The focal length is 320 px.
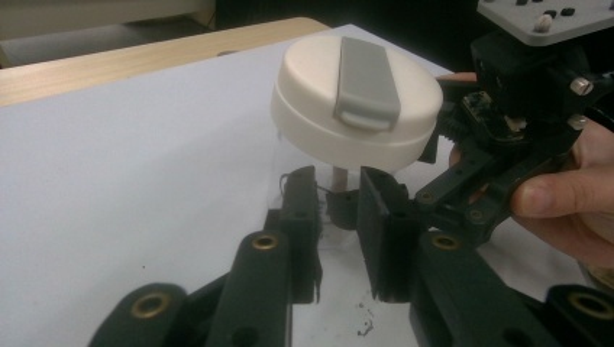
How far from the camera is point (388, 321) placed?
0.603 feet

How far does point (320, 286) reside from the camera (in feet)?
0.631

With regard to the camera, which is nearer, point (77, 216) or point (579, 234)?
point (579, 234)

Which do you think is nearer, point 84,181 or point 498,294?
point 498,294

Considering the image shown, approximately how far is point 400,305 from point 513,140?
0.374 ft

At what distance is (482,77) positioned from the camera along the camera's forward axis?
0.527 feet

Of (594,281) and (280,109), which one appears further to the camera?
(594,281)

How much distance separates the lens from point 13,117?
0.243 m

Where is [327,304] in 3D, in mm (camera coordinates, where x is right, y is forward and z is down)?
(12, 185, 77)

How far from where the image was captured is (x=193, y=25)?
2011 millimetres

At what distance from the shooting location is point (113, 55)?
1.229 feet

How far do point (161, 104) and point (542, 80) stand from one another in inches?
11.19

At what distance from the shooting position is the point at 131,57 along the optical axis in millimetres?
379

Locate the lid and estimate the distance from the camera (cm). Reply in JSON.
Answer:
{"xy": [355, 101], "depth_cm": 12.2}

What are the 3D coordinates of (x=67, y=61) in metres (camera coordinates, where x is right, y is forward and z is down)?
(-0.268, 0.348, -0.126)

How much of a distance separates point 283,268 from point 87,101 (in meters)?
0.294

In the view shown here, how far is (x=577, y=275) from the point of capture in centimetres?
23.6

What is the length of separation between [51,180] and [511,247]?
1.114 ft
